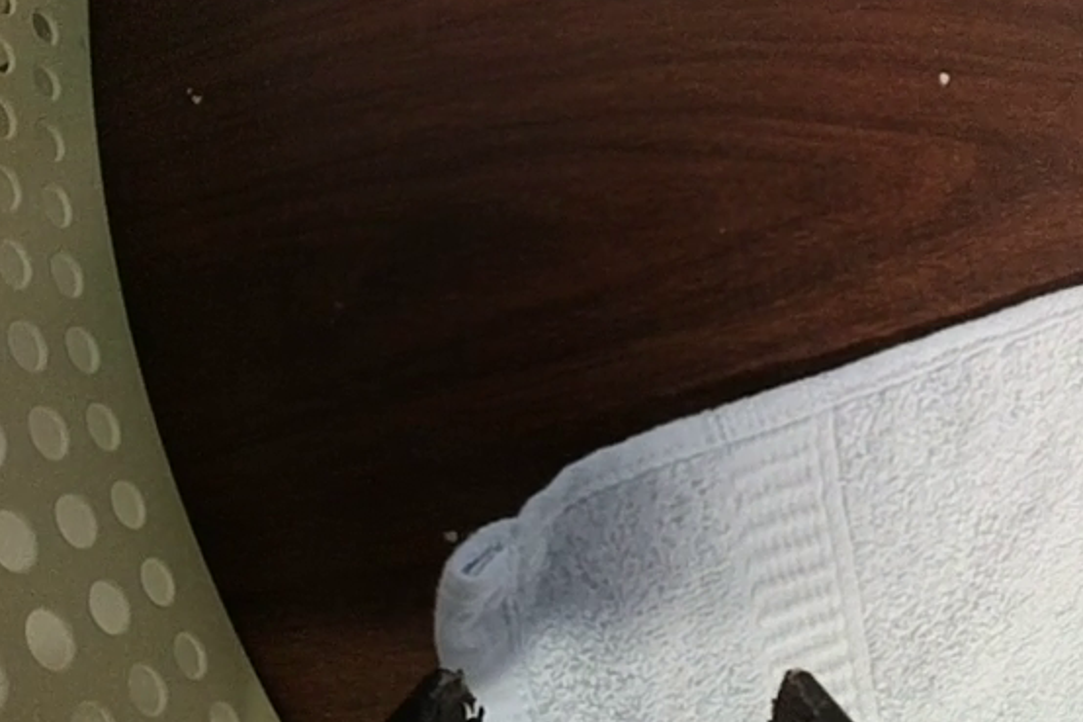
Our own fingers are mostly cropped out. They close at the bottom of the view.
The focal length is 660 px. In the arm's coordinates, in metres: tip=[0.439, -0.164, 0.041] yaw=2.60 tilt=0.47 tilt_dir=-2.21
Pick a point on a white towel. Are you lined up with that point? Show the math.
White towel: pixel (960, 523)
Going straight down, the gripper lands at: (610, 643)
Error right in the image ≈ 0.076 m
Error up in the image ≈ 0.021 m
Image right, in the arm's axes = (cos(yaw), sin(yaw)) = (cos(2.60), sin(2.60)) = (-0.857, 0.516)
Image up, in the arm's axes = (-sin(yaw), cos(yaw)) = (-0.516, -0.857)
Move = error right · image right + error up · image up = 0.076 · (-0.857, 0.516) + 0.021 · (-0.516, -0.857) = (-0.076, 0.021) m
New position = tip + move = (0.439, -0.164) + (-0.076, 0.021) = (0.363, -0.143) m
Length of the move = √((-0.076)² + 0.021²) = 0.079 m
Lined up (within 0.02 m)? 0.079 ≥ 0.02, so no
